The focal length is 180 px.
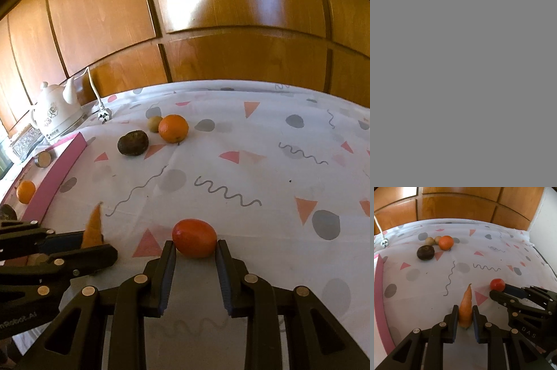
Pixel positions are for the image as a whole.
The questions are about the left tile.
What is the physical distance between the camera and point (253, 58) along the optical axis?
29.0 cm

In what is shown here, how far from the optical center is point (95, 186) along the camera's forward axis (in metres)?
0.20

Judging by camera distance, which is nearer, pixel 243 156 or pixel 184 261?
pixel 184 261

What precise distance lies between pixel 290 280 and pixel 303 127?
0.22 meters

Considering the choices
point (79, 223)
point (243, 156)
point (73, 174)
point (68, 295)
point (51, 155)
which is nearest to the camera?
point (68, 295)

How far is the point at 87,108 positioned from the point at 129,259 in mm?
551

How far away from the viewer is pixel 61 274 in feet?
0.24

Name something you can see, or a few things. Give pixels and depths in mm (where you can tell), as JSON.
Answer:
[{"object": "tomato", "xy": [194, 234], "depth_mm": 109}, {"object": "patterned tablecloth", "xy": [270, 171], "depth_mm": 166}, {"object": "white kettle", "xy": [56, 114], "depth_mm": 362}, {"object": "small orange fruit", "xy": [26, 191]}]

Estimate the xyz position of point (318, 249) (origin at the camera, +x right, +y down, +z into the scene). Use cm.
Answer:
(10.2, 4.8, 9.8)

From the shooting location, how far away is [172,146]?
8.89 inches

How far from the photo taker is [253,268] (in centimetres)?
10.4

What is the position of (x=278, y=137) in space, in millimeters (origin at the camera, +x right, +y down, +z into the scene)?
(123, -65, 203)

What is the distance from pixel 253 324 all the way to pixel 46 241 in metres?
0.14

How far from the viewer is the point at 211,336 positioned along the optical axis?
7.6cm

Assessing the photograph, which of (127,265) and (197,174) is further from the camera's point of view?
(197,174)

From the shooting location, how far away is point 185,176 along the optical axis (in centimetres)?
18.2

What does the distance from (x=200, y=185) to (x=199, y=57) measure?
34.0 centimetres

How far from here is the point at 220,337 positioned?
7.4 cm
